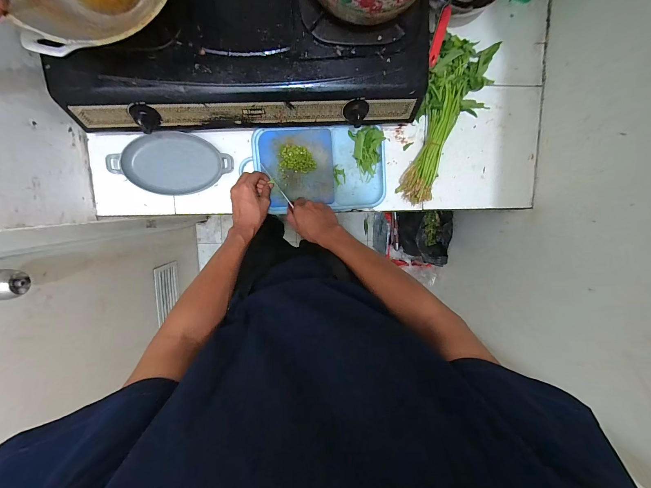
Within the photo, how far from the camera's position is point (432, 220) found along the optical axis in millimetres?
1085

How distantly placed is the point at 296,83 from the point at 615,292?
0.740m

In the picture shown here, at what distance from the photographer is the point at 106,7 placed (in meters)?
0.456

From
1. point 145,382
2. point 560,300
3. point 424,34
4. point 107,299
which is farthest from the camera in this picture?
point 107,299

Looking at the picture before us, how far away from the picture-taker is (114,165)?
59.6cm

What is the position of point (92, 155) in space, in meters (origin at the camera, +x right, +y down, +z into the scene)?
(-0.521, -0.199, 0.616)

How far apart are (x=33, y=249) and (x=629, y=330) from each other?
118.3 centimetres

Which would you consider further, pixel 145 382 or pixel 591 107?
pixel 591 107

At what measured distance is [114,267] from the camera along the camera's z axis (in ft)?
2.710

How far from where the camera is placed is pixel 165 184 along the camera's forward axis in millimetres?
622

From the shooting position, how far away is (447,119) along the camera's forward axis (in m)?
0.626

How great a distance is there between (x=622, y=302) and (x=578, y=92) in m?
0.446

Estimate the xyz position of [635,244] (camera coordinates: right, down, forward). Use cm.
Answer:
(57.5, 0.1, 51.0)

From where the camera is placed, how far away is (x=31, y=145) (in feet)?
1.595

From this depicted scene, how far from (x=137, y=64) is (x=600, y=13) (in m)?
0.896

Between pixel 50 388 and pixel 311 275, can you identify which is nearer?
pixel 311 275

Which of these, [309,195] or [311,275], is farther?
[309,195]

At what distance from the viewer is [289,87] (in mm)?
522

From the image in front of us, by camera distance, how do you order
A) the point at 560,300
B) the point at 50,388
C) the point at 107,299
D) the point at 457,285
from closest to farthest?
the point at 50,388
the point at 560,300
the point at 107,299
the point at 457,285

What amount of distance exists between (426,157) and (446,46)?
0.753 feet

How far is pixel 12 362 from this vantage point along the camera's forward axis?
52.0cm

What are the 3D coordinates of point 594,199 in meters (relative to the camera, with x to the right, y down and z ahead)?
(0.555, -0.092, 0.568)

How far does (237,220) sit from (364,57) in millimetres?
398
